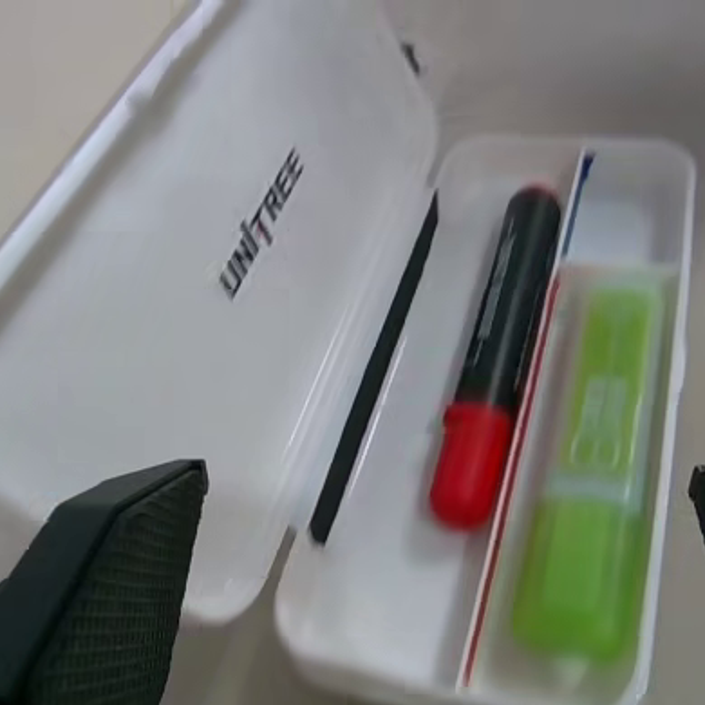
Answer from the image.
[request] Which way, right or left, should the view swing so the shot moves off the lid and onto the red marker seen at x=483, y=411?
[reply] Right.
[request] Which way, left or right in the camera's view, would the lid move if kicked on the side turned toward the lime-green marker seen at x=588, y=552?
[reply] Left.
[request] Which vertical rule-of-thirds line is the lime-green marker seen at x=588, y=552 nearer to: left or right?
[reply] Right.
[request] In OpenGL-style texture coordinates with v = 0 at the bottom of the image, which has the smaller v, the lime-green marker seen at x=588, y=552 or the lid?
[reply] The lime-green marker.
